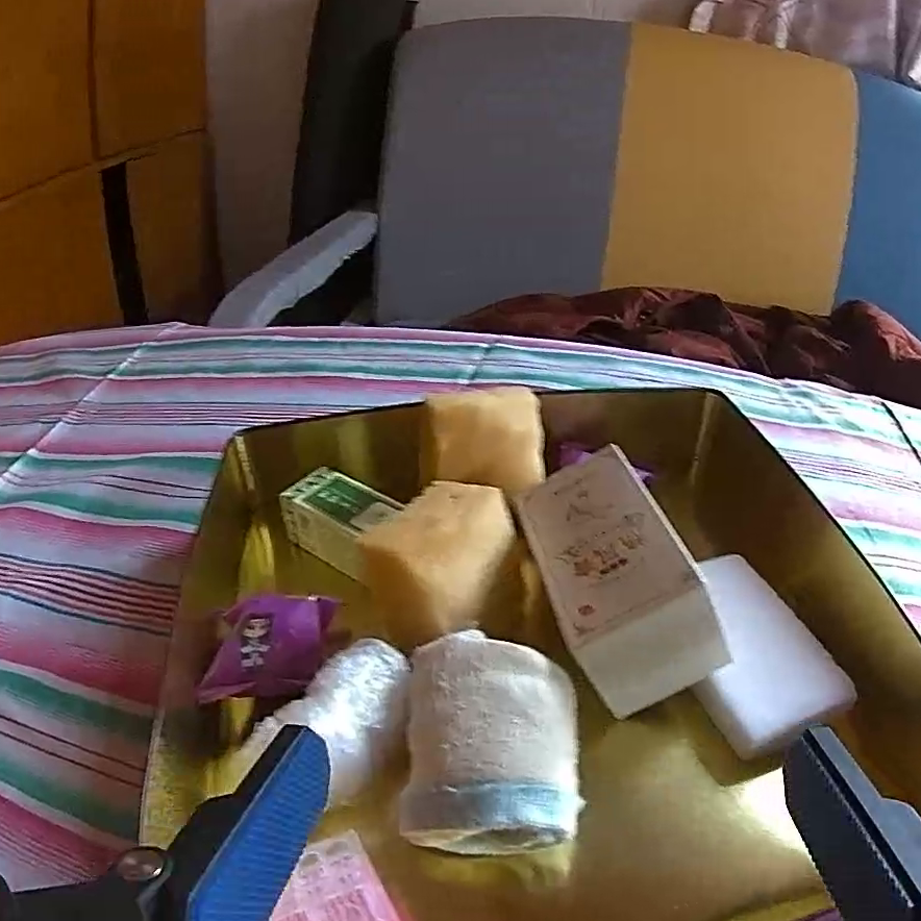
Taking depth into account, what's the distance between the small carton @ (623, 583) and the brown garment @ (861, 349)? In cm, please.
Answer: 71.4
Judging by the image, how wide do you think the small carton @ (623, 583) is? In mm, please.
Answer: 52
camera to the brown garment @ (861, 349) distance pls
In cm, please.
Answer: 75.4
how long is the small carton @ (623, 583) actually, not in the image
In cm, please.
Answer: 10.6
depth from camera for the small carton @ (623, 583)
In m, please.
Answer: 0.225
